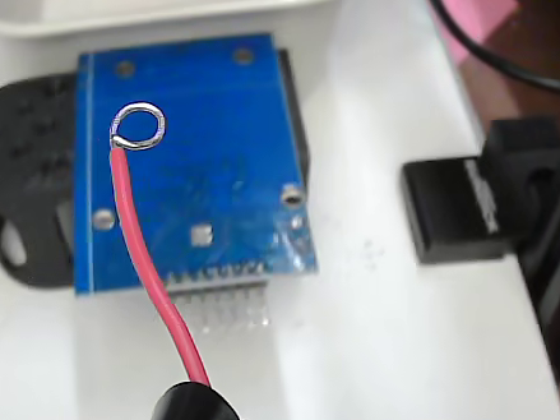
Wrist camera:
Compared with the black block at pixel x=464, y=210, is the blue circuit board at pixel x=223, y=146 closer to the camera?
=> yes
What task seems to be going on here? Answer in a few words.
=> Probing a circuit board
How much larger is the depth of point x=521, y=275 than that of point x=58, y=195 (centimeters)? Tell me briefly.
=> Roughly 5.7 cm farther from the camera.
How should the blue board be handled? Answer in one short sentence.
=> Hold it by its edges and avoid bending the row of pins.
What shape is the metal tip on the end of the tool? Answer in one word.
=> Ring
